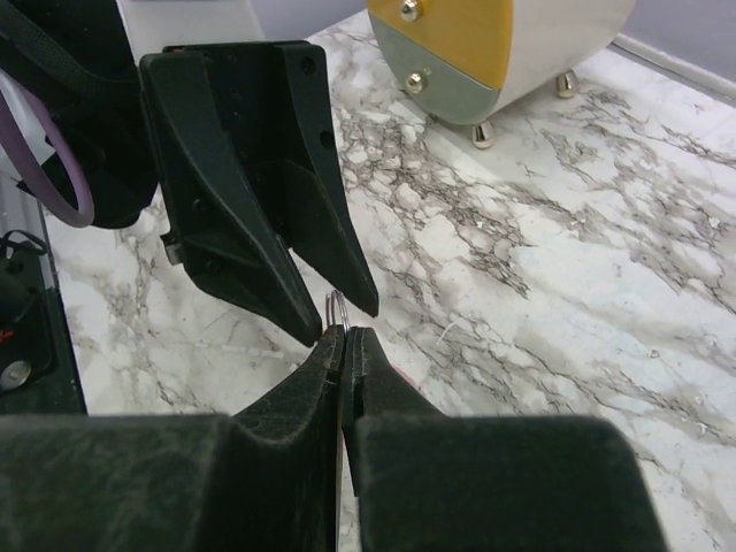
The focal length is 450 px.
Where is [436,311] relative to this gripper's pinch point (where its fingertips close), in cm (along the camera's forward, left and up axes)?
(24.8, -6.5, -1.1)

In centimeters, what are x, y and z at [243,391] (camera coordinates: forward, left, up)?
(38.6, 10.8, -9.7)

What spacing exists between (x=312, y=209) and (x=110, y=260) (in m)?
0.395

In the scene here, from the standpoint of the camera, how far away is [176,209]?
0.637 ft

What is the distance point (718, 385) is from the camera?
0.325 meters

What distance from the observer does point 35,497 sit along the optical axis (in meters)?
0.030

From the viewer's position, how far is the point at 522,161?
479 mm

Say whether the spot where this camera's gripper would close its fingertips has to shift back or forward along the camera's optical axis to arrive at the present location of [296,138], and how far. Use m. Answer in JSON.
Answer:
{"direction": "forward", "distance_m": 0.050}

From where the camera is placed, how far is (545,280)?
15.61 inches

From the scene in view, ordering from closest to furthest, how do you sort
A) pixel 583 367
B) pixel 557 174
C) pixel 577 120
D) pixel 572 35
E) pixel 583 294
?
pixel 583 367, pixel 583 294, pixel 572 35, pixel 557 174, pixel 577 120

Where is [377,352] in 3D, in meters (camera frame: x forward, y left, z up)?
(0.117, -0.002, -0.019)

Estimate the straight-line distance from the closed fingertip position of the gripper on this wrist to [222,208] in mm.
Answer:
71

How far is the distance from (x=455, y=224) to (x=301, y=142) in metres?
0.275

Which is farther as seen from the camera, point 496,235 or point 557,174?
point 557,174

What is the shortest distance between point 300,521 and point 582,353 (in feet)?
1.136

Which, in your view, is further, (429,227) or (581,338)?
(429,227)

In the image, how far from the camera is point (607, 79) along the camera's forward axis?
53.0cm

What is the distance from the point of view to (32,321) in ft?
1.508

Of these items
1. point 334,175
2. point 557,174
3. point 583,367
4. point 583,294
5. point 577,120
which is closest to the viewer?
point 334,175

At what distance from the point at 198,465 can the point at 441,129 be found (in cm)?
54.0

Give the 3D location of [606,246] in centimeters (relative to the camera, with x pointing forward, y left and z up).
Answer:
(40.5, -21.3, 2.8)

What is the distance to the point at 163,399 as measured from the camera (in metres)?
0.394

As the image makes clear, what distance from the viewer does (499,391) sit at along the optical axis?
1.147 ft

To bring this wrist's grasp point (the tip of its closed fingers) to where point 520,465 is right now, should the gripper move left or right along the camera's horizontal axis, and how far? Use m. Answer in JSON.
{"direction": "right", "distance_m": 0.017}

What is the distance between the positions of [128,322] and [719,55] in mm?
698

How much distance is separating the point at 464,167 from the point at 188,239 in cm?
35.5

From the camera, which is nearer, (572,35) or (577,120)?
(572,35)
